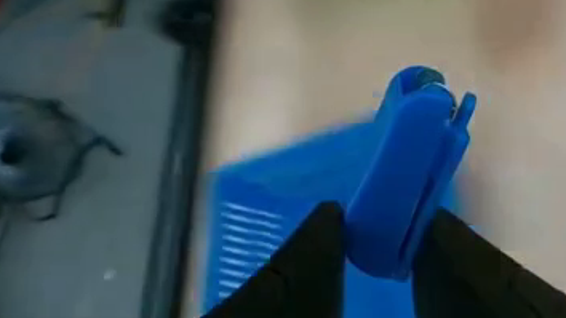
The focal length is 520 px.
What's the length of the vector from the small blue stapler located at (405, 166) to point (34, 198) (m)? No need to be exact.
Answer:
2.5
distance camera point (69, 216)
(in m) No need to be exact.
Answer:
2.4
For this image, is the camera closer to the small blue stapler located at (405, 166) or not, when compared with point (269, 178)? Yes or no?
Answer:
yes
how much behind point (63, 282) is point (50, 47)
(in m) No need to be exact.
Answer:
1.0
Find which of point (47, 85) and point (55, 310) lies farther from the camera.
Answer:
point (47, 85)
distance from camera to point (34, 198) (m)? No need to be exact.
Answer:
2.3
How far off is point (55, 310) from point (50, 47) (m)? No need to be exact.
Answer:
1.7
